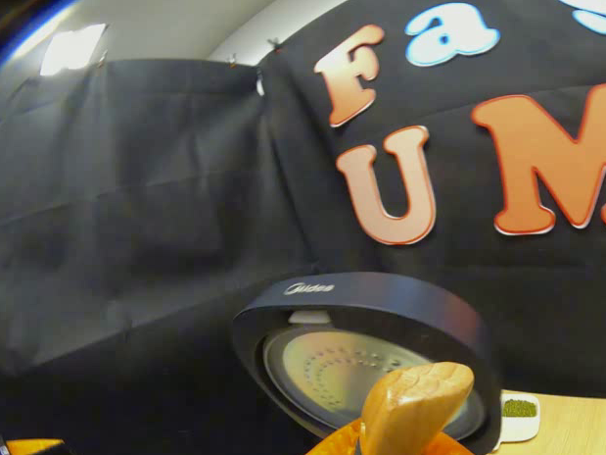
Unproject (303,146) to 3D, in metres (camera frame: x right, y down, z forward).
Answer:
(-0.010, -0.284, 0.956)

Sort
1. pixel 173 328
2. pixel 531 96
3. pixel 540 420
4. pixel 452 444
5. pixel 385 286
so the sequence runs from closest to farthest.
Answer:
pixel 452 444 → pixel 385 286 → pixel 540 420 → pixel 531 96 → pixel 173 328

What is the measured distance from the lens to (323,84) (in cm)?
83.7

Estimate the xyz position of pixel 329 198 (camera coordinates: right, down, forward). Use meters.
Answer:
(0.073, -0.095, 0.907)

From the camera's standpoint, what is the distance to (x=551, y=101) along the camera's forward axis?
39.9cm

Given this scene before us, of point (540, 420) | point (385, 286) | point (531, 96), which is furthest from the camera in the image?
point (531, 96)

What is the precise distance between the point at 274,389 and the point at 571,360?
22.88 inches

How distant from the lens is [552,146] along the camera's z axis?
0.416 metres

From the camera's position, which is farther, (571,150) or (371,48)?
(371,48)

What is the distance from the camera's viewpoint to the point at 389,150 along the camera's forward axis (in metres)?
0.690

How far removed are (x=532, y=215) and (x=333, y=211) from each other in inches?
21.33

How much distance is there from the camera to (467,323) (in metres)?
0.149

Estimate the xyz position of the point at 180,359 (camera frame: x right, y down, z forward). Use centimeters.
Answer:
(-43.2, 45.7, 90.7)

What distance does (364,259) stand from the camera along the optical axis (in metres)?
0.835

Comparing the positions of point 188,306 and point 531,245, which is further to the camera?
point 188,306

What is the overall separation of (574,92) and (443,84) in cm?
27.5

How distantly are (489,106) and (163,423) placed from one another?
131.5 cm

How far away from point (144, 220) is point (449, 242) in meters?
0.868

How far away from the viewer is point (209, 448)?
0.809 metres

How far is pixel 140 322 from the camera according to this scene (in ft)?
2.849

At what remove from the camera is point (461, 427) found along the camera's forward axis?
0.174 meters

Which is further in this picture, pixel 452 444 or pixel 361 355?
pixel 361 355

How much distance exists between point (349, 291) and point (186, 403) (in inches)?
41.06
